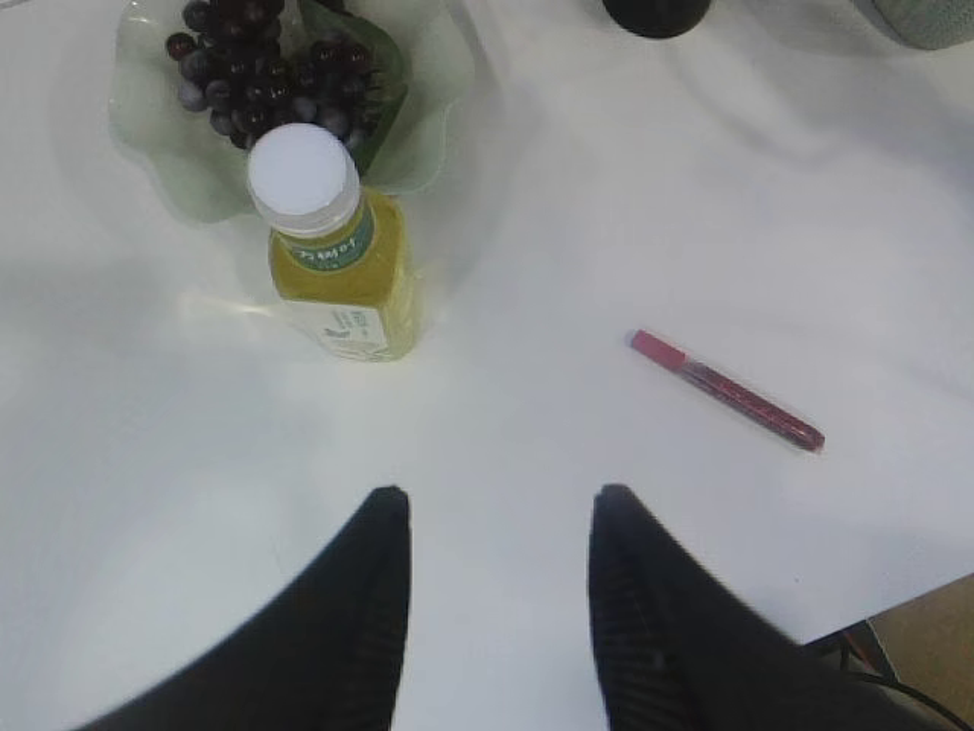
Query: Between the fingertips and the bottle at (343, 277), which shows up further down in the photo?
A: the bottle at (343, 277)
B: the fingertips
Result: B
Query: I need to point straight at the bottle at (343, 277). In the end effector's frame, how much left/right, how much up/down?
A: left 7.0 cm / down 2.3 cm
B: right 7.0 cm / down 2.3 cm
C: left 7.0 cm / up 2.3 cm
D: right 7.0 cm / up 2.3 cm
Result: A
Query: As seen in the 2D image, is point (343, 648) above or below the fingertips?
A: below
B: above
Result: A
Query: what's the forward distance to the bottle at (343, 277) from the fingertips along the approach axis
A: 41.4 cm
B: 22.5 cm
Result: B
